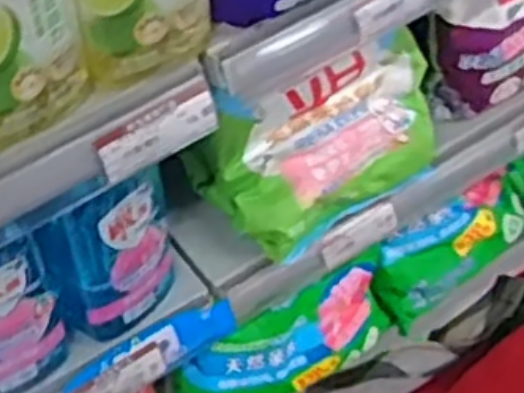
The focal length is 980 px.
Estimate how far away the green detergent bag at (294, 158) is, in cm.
92.2
